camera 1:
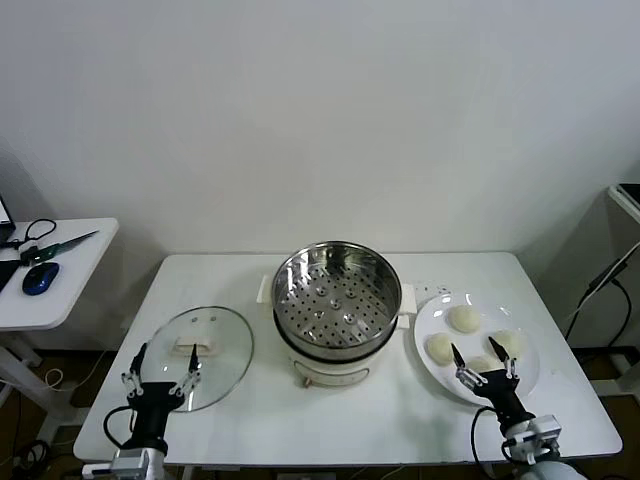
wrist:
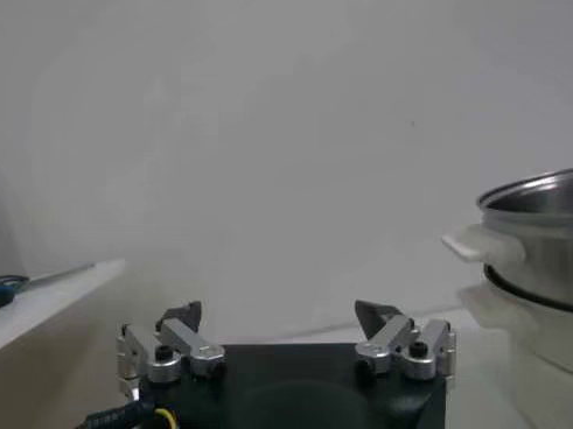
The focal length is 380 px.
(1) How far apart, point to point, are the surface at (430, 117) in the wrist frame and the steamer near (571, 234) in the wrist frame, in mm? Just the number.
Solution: 405
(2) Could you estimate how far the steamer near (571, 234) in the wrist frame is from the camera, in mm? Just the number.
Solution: 279
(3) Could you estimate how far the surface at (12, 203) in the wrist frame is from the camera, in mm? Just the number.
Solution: 705
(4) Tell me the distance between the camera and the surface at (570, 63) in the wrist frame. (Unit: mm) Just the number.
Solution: 620
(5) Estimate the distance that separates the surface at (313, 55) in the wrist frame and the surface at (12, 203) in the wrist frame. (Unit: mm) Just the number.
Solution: 630
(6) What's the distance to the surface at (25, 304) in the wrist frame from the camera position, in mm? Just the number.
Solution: 441
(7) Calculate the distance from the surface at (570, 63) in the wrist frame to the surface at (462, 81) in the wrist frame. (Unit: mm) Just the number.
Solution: 156
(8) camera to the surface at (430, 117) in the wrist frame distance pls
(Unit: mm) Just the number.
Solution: 643
